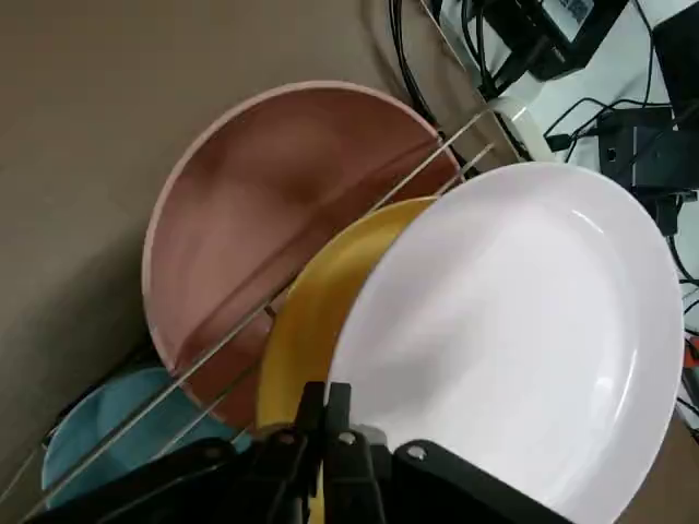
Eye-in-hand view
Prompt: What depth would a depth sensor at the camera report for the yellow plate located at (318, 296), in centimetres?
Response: Approximately 18.9 centimeters

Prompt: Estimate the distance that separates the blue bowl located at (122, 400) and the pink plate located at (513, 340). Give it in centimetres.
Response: Approximately 23.8 centimeters

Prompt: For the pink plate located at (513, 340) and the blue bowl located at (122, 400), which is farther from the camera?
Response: The blue bowl

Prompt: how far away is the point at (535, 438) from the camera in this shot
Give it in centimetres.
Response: Approximately 20.3 centimeters

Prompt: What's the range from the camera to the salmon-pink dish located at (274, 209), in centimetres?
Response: Approximately 31.9 centimeters

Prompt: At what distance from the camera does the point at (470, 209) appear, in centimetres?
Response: Approximately 16.8 centimeters

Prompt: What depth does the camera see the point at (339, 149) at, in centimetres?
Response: Approximately 27.8 centimeters

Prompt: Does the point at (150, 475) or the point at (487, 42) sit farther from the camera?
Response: The point at (487, 42)

